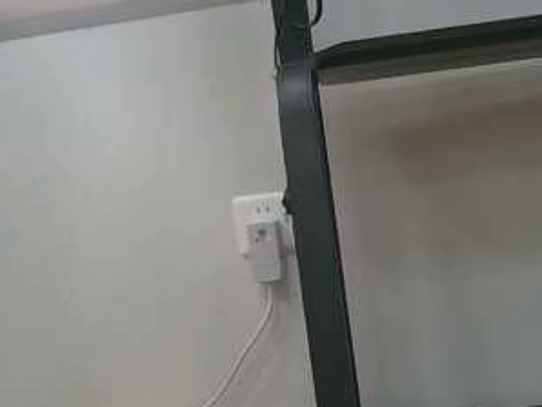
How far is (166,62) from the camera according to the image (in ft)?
3.377

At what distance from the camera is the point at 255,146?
1.025 metres

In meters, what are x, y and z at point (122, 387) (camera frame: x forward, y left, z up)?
(1.096, 0.228, -0.285)

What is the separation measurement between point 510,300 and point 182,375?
0.501m

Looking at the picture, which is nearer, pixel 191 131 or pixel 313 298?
pixel 313 298

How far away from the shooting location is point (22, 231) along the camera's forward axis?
1087 mm

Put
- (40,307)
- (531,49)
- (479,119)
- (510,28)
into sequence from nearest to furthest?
1. (510,28)
2. (531,49)
3. (479,119)
4. (40,307)

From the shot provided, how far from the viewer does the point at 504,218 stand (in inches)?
38.78

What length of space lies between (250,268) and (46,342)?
339mm

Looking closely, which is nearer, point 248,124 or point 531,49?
point 531,49

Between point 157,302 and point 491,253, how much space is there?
495 mm

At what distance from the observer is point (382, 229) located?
1.011 m

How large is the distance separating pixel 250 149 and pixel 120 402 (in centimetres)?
43.9

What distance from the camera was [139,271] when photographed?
1.070 meters

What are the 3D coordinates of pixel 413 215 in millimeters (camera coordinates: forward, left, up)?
(1002, -202, -17)

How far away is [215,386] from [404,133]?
0.469 metres

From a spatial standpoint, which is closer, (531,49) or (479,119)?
(531,49)

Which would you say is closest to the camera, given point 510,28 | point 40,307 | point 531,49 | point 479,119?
point 510,28

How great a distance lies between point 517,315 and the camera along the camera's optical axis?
0.996 metres

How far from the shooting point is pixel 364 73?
0.799m

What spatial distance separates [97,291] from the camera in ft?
3.553

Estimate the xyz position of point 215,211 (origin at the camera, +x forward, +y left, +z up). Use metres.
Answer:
(1.043, 0.078, -0.014)

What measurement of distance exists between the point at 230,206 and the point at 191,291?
0.462 feet
